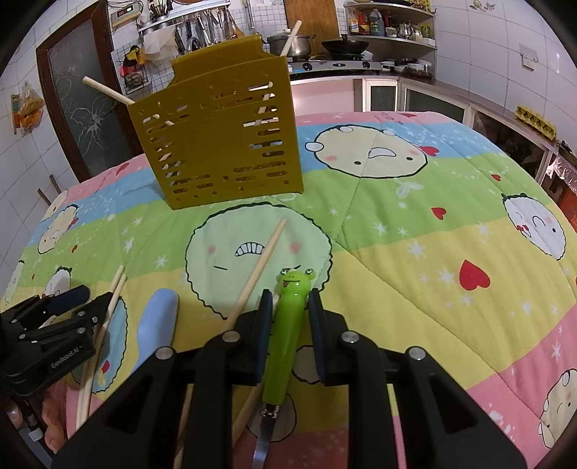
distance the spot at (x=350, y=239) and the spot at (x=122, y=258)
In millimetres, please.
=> 219
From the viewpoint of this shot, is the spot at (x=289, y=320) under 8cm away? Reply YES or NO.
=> NO.
